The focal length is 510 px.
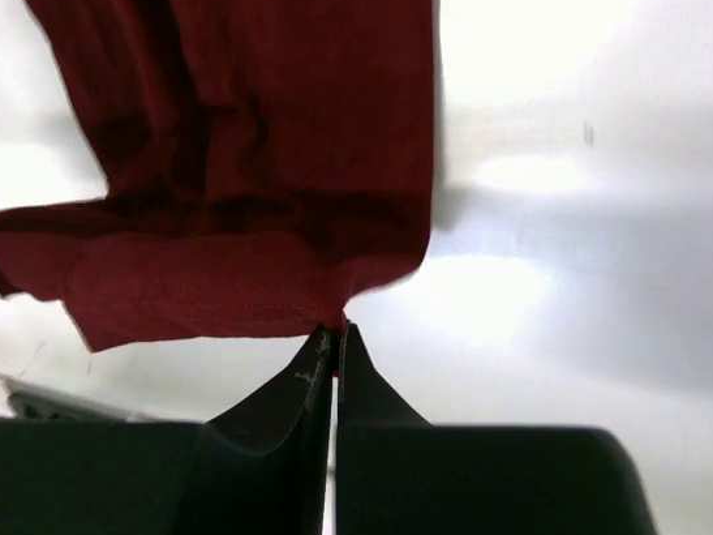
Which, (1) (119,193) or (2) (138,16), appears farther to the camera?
(1) (119,193)

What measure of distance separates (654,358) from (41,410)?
0.51m

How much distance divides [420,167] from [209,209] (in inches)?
4.16

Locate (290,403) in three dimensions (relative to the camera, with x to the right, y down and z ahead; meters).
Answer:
(-0.011, 0.023, 0.087)

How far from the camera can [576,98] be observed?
171 millimetres

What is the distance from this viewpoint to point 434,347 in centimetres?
24.2

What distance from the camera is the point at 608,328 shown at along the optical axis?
0.653 feet

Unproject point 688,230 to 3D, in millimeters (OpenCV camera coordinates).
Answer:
(113, -13, 172)

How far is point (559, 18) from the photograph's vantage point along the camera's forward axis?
16.4 cm

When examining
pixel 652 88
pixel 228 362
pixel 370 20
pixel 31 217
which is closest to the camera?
pixel 652 88

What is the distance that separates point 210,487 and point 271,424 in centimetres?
4.1

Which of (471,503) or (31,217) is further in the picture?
(31,217)

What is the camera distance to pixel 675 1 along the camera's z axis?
0.15m

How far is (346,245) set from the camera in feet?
0.70

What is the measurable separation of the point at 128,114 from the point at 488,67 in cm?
18.3

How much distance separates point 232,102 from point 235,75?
12 millimetres

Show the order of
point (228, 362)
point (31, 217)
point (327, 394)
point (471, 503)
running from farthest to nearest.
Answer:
point (228, 362) → point (31, 217) → point (327, 394) → point (471, 503)

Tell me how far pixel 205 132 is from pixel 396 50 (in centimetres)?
10.3

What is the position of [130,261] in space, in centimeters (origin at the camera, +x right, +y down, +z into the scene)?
(-7.9, -0.2, 17.8)

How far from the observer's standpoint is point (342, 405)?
0.09 metres

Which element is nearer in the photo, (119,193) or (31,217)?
(31,217)

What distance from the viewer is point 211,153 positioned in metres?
0.24

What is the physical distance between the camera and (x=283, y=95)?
21.6 centimetres
